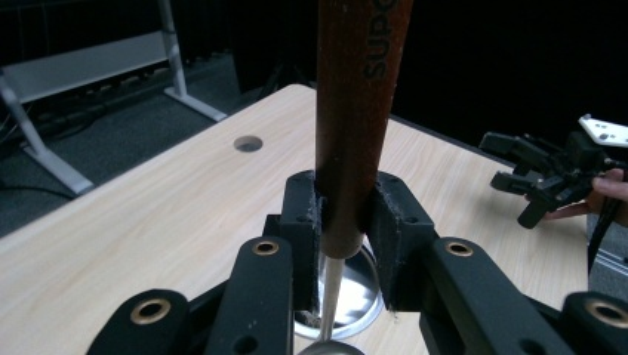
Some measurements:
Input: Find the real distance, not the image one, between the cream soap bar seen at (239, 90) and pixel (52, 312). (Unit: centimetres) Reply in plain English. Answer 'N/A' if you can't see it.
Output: N/A
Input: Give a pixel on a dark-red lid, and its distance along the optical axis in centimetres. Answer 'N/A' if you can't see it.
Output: N/A
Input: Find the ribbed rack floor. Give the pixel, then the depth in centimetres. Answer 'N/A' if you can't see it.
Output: N/A
